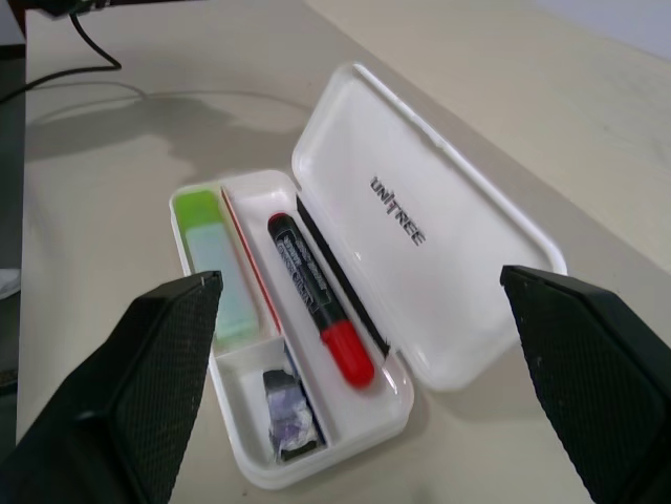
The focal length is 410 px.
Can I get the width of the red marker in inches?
Approx. 0.7 inches.

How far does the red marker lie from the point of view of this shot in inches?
Approx. 8.8 inches.

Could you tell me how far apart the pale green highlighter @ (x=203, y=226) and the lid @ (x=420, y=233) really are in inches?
Approx. 5.6 inches.

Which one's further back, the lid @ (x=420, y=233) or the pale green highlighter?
The pale green highlighter.

